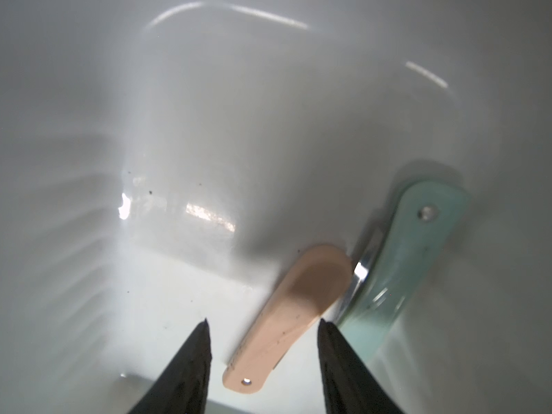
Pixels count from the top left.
Question: how far apart the mint folding knife near (x=409, y=257) and the spot at pixel (x=376, y=153)
A rough figure will do.
Answer: The distance separating the mint folding knife near (x=409, y=257) and the spot at pixel (x=376, y=153) is roughly 4 cm.

Question: If I'm looking through this camera, how far away is the mint folding knife near (x=409, y=257)? A rough figure will do.
Answer: Looking through the camera, the mint folding knife near (x=409, y=257) is about 9 cm away.

Question: the camera and the spot at pixel (x=209, y=117) less than 10 cm apart? (yes/no)
Answer: yes

Question: i need the depth for the spot at pixel (x=376, y=153)
A rough figure will do.
Answer: The estimated depth of the spot at pixel (x=376, y=153) from the camera is 9 cm.

